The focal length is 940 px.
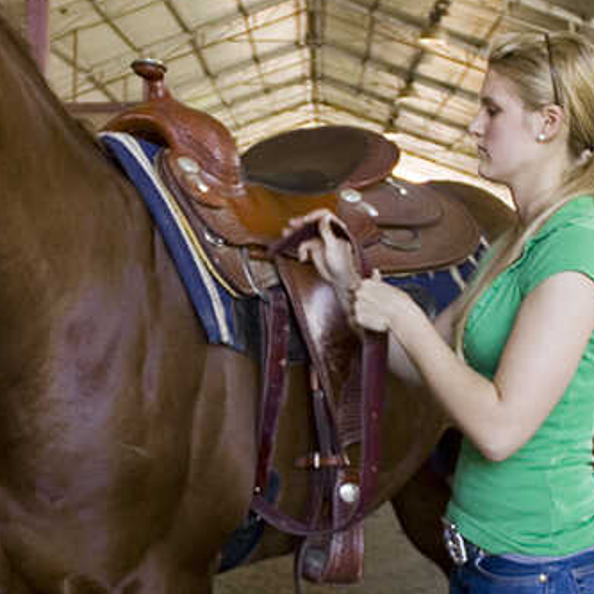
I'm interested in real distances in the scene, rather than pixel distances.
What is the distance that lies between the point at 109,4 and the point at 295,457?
11804 mm

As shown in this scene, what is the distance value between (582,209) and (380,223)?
848mm

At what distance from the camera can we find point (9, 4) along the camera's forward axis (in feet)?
6.83

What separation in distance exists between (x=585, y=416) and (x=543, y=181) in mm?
350

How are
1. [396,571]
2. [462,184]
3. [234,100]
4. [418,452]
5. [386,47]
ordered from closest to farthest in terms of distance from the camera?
[418,452] → [462,184] → [396,571] → [386,47] → [234,100]

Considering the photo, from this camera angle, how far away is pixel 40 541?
141cm

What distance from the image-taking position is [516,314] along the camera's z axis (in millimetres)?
1357

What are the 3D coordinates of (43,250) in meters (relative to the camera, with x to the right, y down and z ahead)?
(-0.37, -0.07, 1.36)

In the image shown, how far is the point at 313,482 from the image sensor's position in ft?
6.00

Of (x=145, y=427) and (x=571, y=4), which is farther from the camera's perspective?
(x=571, y=4)

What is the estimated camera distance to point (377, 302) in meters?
1.34

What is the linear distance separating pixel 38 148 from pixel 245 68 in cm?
1885

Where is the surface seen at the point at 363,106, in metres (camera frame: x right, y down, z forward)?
(1.62, -4.71, 23.17)

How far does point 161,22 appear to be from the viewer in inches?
565

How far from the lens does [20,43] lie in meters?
1.44

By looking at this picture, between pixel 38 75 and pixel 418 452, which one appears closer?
pixel 38 75

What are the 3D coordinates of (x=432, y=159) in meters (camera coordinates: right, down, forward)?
(3.58, -3.65, 25.06)

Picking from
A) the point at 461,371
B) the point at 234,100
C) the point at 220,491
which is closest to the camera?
the point at 461,371

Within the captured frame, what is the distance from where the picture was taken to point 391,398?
1.99 meters

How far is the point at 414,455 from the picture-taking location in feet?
7.00

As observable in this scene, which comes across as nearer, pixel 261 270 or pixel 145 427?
pixel 145 427

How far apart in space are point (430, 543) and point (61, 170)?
5.57ft

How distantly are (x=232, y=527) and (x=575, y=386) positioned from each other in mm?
631
